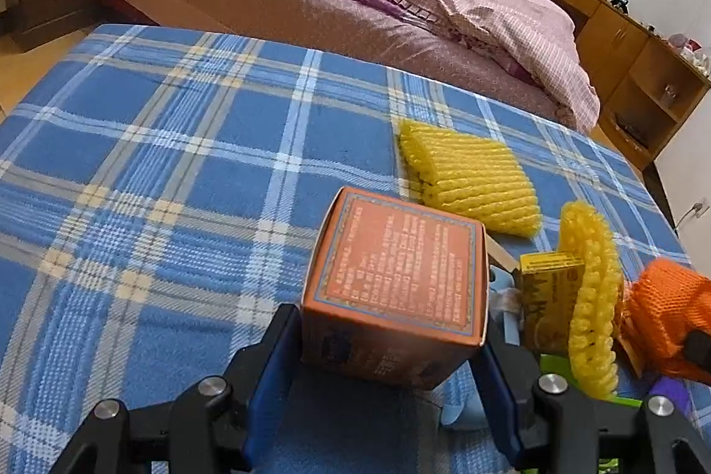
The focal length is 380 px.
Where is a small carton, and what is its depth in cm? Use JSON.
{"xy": [397, 276], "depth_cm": 9.7}
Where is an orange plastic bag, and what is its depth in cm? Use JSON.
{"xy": [671, 301], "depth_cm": 16.2}
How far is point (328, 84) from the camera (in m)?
0.254
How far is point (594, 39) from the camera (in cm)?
236.7
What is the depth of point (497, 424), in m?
0.077
